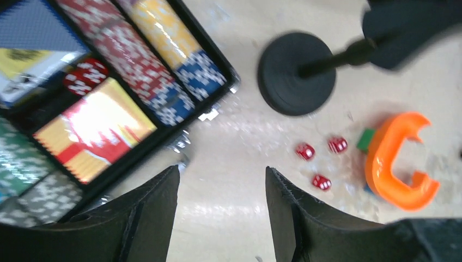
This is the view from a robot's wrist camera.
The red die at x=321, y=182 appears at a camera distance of 315 mm.
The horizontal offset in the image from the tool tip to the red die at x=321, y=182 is 126 mm to the right.
